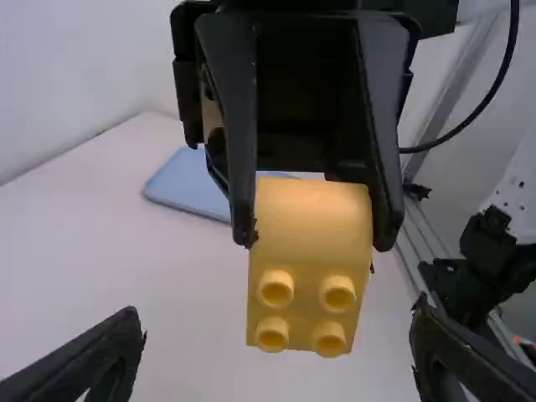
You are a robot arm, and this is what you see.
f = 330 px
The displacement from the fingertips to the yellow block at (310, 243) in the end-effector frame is 0.8 cm right, 2.7 cm up and 0.0 cm forward.
